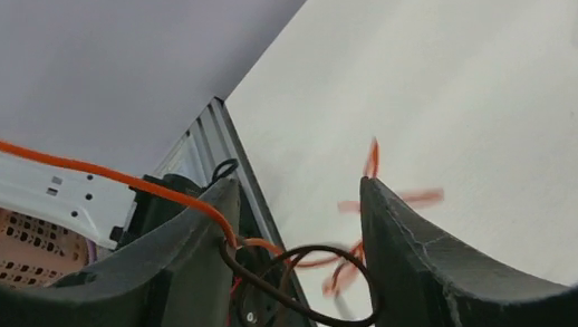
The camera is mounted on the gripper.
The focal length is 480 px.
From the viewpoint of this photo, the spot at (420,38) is 48.1 cm away.
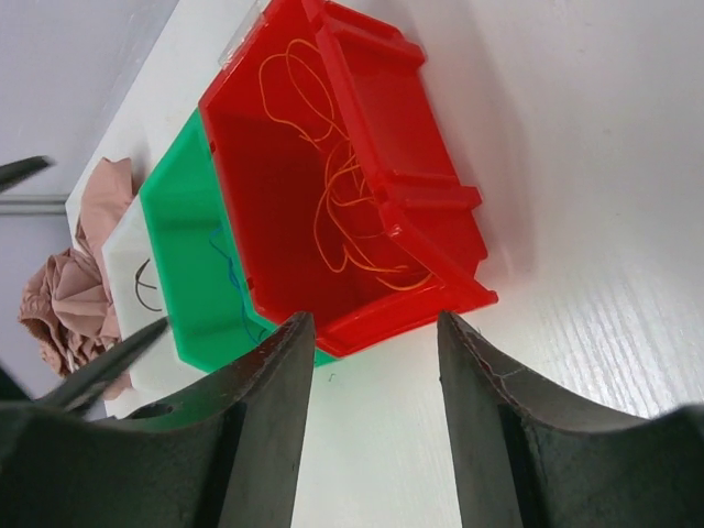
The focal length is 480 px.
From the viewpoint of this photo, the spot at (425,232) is 20.7 cm away.
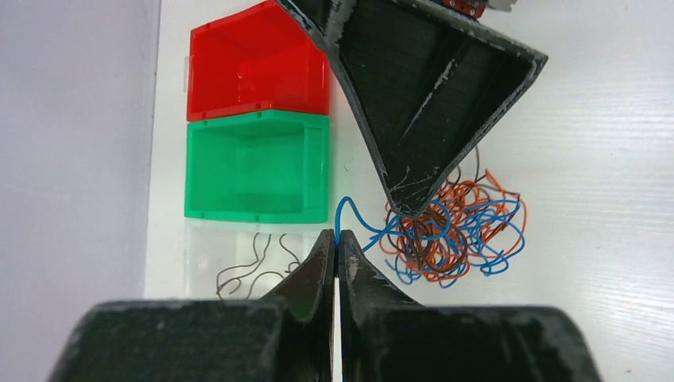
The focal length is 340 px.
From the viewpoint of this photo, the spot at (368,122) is 12.7 cm away.
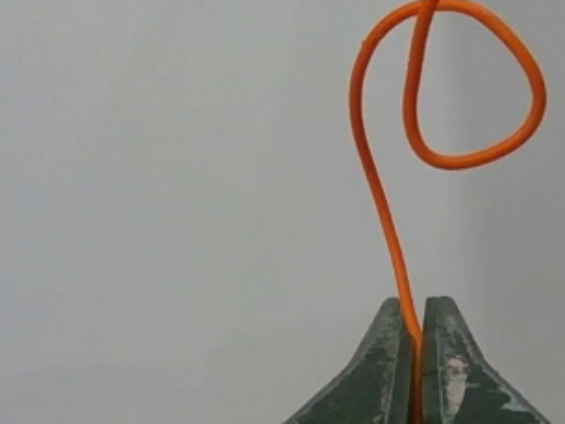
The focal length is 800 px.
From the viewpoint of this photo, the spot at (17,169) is 60.7 cm away.
